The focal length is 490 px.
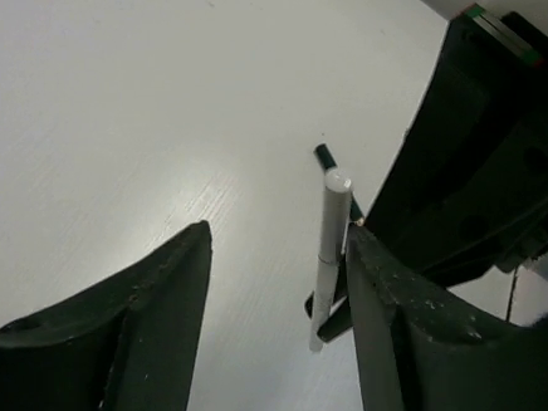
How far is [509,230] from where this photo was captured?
6.79 inches

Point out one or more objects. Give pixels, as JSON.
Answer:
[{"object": "stick", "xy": [329, 246]}]

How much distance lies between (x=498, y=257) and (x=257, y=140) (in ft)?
1.17

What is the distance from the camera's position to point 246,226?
1.574 feet

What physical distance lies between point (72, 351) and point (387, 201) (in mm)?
137

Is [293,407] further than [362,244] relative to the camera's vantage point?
Yes

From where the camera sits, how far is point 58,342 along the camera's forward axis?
6.4 centimetres

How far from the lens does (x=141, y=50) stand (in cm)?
51.1

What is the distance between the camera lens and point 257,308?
17.84 inches

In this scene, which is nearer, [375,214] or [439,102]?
[439,102]

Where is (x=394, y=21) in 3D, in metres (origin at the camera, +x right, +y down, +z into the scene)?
(0.174, -0.266, 0.688)

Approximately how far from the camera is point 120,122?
1.549 ft

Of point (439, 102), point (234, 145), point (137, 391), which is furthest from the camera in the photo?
point (234, 145)

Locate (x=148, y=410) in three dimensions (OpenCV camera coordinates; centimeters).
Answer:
(-2.3, 3.8, 9.5)

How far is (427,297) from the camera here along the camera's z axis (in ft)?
0.29

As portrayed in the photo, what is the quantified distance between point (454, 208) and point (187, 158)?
354 millimetres

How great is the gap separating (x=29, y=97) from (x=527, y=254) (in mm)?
429

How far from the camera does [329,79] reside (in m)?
0.59
